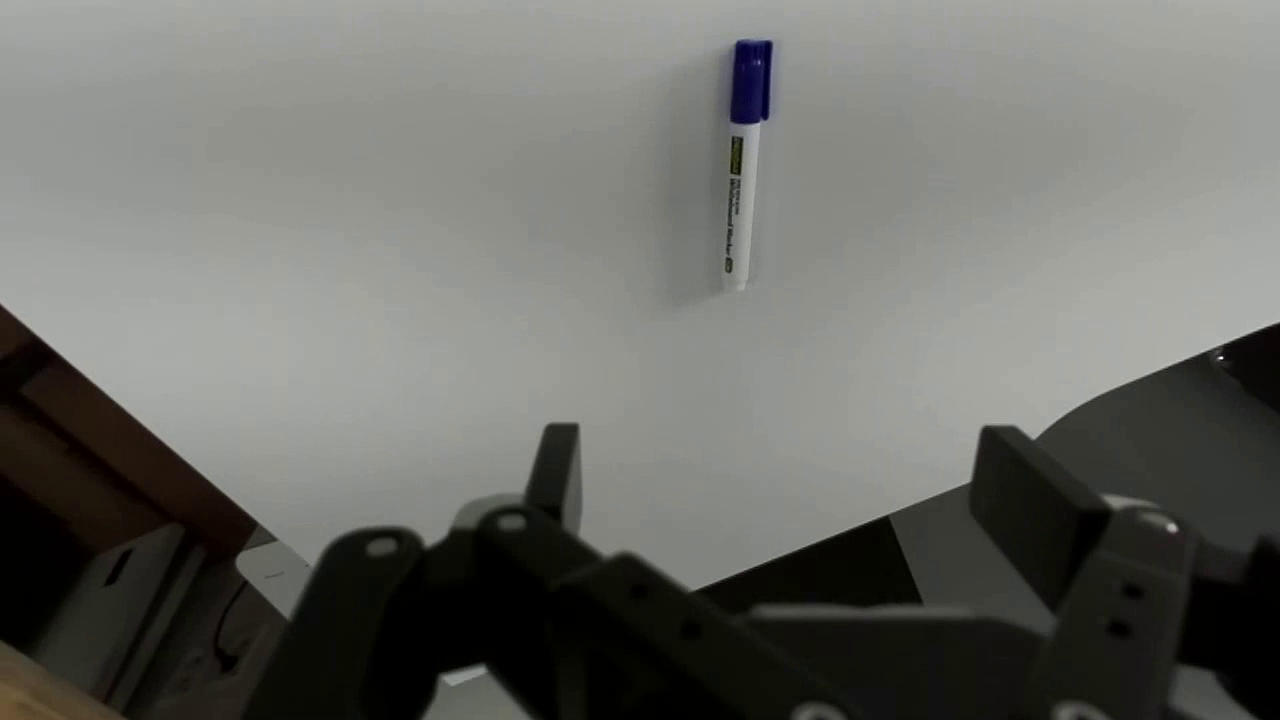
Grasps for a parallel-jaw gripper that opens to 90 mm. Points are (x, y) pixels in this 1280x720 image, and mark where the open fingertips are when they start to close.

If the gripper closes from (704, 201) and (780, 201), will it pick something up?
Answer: Yes

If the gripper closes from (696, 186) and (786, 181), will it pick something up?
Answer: Yes

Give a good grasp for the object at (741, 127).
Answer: [[710, 173], [778, 173]]

